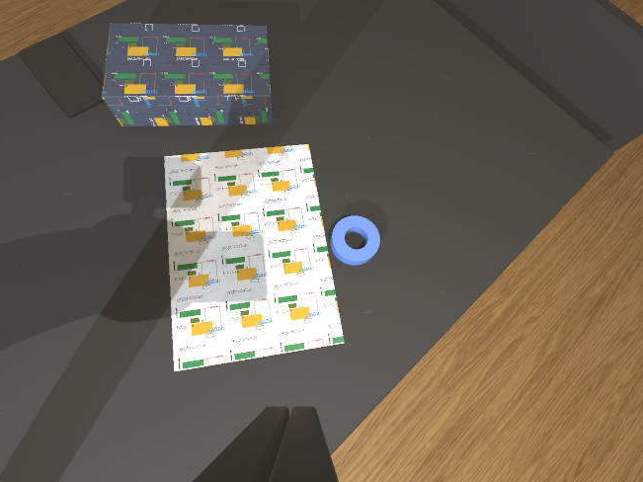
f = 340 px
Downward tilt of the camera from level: 70°
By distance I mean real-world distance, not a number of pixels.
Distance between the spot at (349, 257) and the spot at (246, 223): 149 mm
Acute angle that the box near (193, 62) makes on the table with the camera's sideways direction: 5°
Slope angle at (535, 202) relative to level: 0°
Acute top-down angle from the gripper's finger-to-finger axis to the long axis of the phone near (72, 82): 50°
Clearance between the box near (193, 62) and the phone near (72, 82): 20 mm
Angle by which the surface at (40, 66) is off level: 0°
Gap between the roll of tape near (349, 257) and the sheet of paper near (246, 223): 5 mm
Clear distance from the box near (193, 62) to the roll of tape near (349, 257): 190 mm
